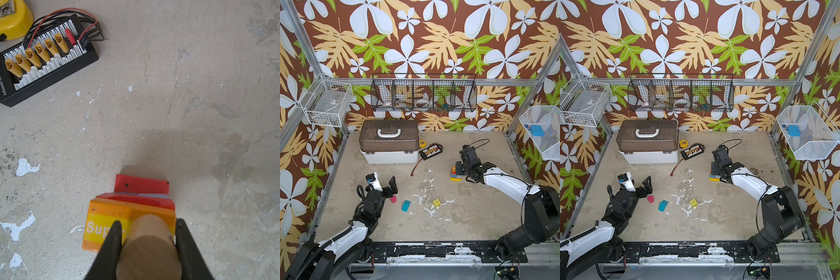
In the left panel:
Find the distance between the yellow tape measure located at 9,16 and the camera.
about 23.8 cm
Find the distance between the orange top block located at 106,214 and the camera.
about 11.2 cm
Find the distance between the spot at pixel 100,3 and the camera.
about 25.6 cm
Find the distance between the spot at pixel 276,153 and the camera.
about 19.3 cm
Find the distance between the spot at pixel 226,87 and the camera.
about 21.3 cm
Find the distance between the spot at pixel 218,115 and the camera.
about 20.7 cm
